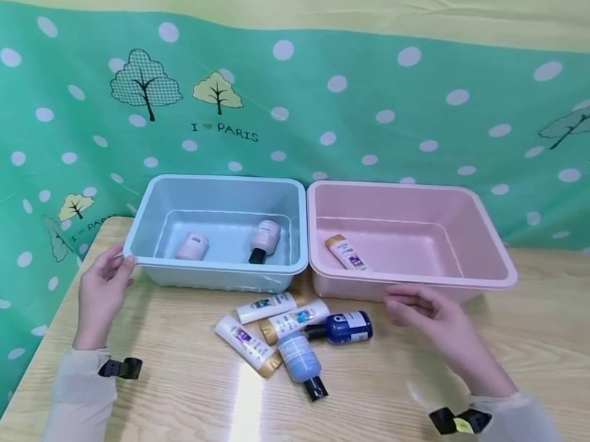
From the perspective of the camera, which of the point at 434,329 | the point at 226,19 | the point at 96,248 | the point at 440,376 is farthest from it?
the point at 96,248

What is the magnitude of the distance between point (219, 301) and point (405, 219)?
16.09 inches

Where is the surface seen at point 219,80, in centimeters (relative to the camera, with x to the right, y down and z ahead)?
(-10.8, -22.1, 47.4)

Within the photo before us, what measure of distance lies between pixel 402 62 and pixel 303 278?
434mm

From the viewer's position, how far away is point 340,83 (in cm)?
48.6

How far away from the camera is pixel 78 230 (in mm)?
691

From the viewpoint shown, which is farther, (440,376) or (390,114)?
(440,376)

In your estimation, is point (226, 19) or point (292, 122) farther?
point (292, 122)

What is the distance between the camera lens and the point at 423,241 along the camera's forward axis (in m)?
0.76

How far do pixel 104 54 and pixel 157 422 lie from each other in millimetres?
585

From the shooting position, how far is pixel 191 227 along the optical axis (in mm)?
735

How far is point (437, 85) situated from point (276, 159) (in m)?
0.26

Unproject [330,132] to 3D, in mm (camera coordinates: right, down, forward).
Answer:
(53, -155, 558)

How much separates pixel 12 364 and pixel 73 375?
12.89 inches

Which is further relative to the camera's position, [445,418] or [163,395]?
[163,395]

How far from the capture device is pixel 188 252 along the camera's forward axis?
25.40 inches

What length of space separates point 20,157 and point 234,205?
0.39 meters

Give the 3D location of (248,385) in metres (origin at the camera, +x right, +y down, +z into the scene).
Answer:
(-0.073, 0.277, 0.547)

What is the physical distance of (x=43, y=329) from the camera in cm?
54.8

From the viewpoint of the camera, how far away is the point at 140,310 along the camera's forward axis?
2.002 ft

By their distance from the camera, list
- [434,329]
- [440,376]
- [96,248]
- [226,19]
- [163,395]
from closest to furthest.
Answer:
[226,19], [434,329], [163,395], [440,376], [96,248]

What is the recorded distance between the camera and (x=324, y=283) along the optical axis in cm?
61.8

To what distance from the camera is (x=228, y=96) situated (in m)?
0.50
